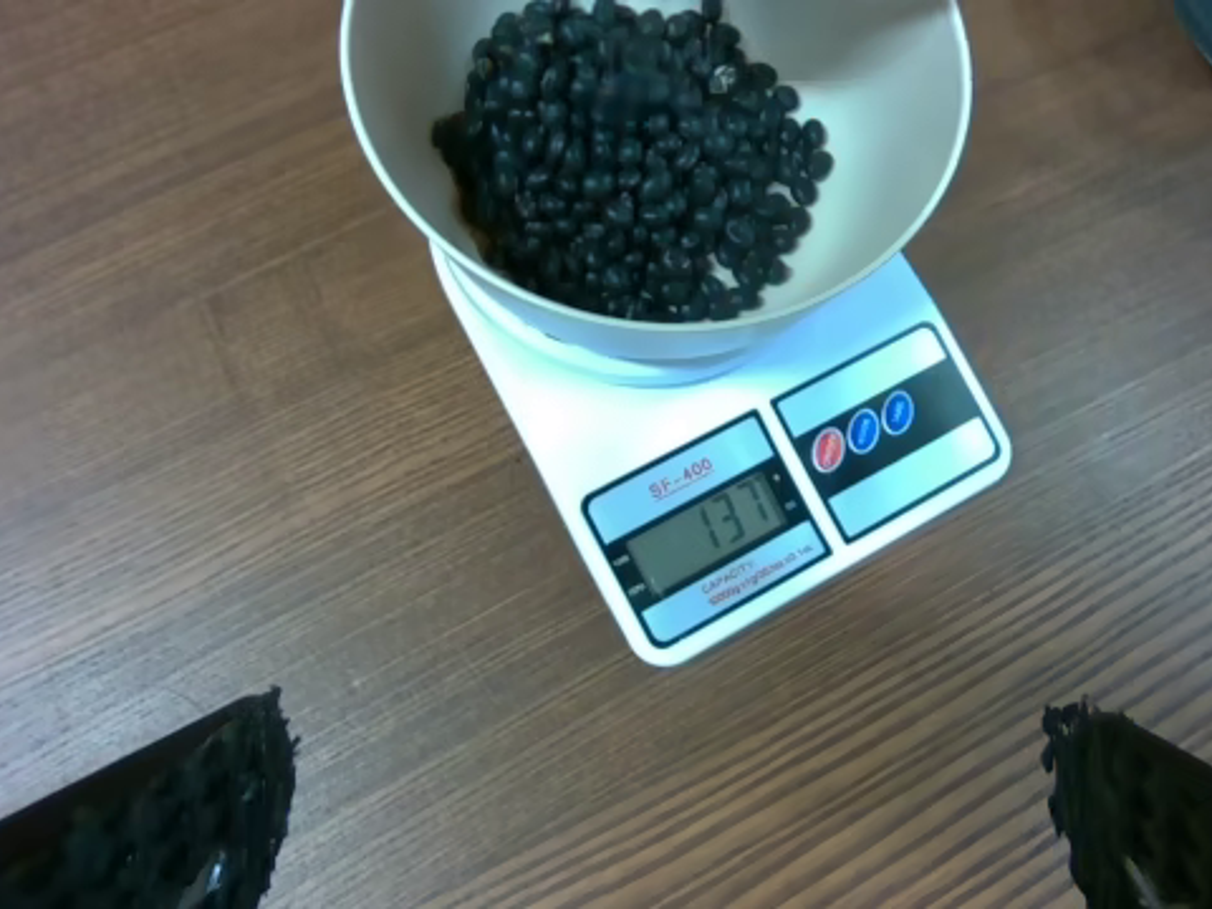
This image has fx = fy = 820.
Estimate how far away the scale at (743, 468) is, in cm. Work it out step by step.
Actual size: about 14.9 cm
Edge pixels: (539, 467), (909, 269)
Apparent size = sqrt((909 - 539)^2 + (467 - 269)^2) = 420 px
Depth = focal length * actual size / apparent size = 820 * 14.9 / 420 = 29.1 cm
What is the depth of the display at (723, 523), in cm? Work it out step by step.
Actual size: about 5.1 cm
Edge pixels: (642, 569), (774, 495)
Apparent size = sqrt((774 - 642)^2 + (569 - 495)^2) = 151 px
Depth = focal length * actual size / apparent size = 820 * 5.1 / 151 = 27.7 cm
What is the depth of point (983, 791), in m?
0.279
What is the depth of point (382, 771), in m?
0.262
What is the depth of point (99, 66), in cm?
31.1
